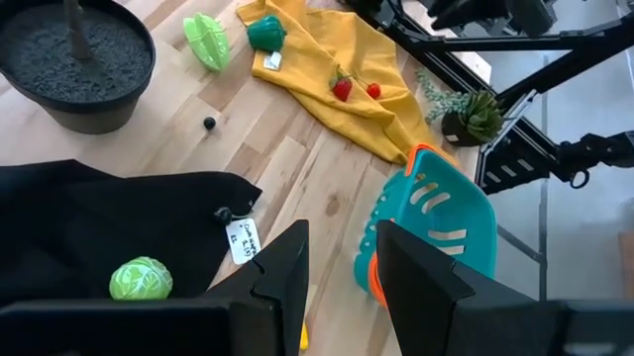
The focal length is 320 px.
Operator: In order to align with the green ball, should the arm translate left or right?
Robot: left
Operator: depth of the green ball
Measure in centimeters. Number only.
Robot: 29
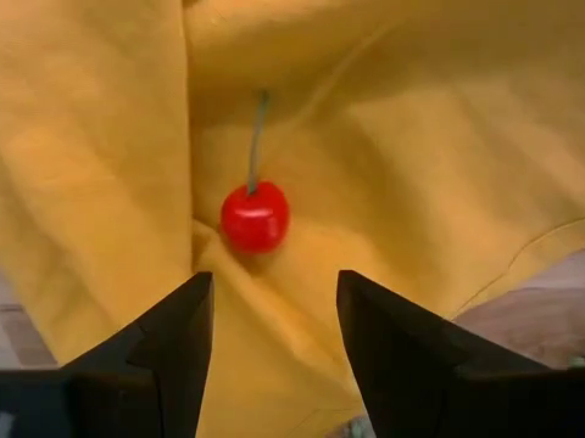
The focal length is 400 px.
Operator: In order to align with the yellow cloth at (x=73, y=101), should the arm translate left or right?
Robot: left
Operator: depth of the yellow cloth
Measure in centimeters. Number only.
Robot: 12
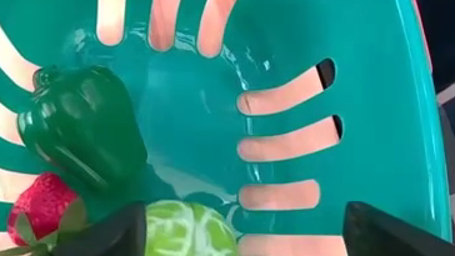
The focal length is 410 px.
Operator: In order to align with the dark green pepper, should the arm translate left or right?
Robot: left
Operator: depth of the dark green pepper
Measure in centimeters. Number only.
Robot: 17
